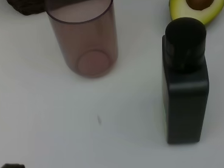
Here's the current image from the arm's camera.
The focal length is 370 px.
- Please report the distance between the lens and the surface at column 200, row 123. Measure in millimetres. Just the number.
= 334
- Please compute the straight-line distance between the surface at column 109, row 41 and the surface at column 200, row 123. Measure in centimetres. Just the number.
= 13.2
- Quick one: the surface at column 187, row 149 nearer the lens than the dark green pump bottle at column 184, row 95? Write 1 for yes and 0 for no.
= 0
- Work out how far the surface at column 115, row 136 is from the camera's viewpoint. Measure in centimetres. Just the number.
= 38.8
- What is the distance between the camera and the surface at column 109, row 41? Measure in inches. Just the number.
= 15.5
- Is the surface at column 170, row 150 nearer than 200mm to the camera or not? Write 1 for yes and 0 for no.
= 0
